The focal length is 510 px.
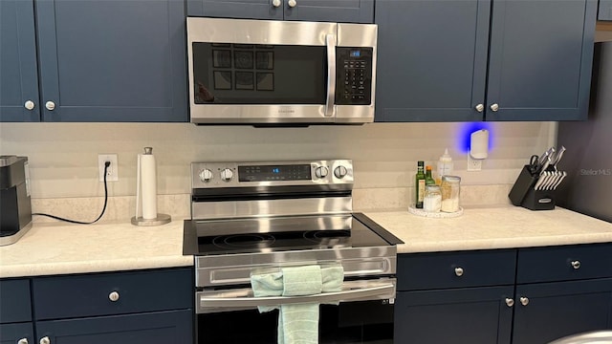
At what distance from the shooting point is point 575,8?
2195 mm

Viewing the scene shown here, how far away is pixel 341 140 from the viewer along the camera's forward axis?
240cm

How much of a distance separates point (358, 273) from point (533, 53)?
123 centimetres

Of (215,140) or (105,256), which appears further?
(215,140)

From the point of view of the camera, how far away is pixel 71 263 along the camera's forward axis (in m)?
1.65

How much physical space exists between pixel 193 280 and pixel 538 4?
5.91 ft

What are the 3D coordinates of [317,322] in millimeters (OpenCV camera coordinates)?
(42, 528, 1780)

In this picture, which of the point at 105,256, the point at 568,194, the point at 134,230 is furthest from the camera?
the point at 568,194

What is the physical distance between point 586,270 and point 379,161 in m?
0.99

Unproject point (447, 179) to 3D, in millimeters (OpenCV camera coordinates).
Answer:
(653, 33, 2352)

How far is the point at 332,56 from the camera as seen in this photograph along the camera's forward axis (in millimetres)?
1924

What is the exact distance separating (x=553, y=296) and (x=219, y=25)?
1.70 metres

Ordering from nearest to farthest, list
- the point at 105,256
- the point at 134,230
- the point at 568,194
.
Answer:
1. the point at 105,256
2. the point at 134,230
3. the point at 568,194

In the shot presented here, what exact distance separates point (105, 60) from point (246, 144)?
705 mm

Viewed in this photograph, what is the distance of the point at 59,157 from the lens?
2.16 metres

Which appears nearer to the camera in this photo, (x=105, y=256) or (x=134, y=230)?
(x=105, y=256)

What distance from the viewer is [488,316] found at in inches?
79.6

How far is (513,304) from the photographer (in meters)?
2.04

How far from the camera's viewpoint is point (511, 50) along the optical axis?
2.17 metres

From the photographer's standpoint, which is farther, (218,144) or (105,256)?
(218,144)

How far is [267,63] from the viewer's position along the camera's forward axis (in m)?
1.94

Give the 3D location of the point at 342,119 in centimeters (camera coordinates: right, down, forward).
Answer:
(15, -21, 203)

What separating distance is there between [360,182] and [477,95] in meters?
0.66
